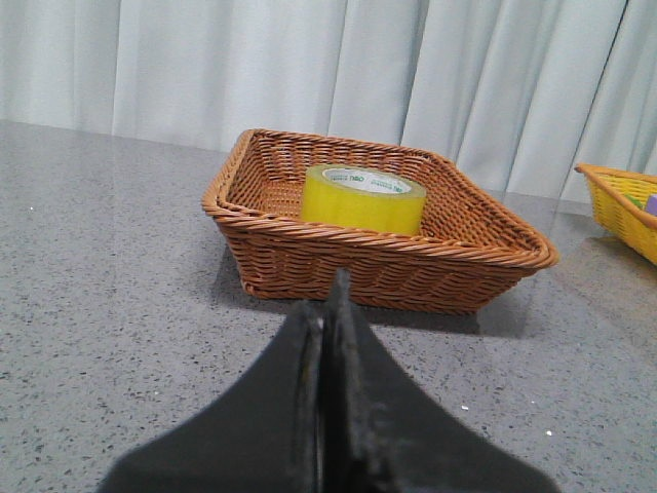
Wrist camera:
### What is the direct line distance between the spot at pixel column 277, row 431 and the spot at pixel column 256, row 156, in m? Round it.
0.52 metres

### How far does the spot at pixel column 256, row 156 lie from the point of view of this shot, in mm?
570 millimetres

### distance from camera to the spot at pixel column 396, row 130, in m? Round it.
0.78 metres

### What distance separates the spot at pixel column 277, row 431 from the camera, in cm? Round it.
7 centimetres

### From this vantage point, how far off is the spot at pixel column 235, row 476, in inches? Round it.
2 inches

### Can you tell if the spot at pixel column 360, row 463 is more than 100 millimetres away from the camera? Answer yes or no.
No

